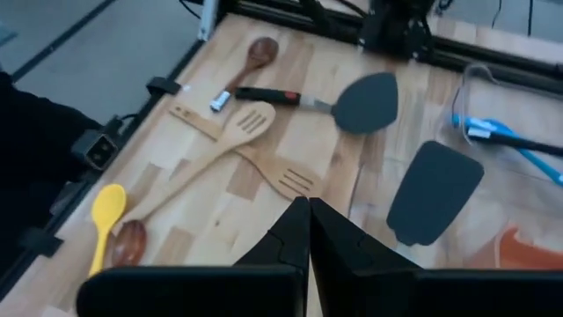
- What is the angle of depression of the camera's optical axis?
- 59°
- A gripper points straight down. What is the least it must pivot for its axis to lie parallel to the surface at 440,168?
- 52°
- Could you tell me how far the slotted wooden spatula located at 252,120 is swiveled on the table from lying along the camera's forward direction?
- 37°
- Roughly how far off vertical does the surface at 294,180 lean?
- 89°
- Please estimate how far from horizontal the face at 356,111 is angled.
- 35°
